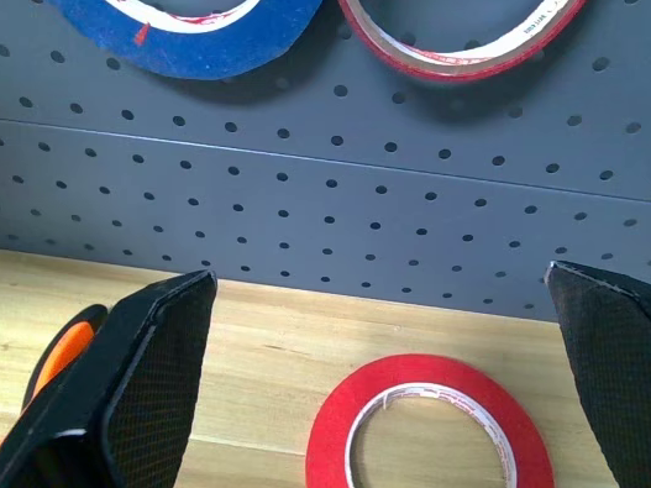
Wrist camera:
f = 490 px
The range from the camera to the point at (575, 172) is 226mm.
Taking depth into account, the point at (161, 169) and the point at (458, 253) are 165mm apart.
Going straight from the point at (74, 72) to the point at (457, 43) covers 165mm.
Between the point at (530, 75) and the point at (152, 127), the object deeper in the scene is the point at (152, 127).
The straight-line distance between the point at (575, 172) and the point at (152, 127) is 201mm.
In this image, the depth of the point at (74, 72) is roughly 220mm.
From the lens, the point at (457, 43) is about 184mm away.
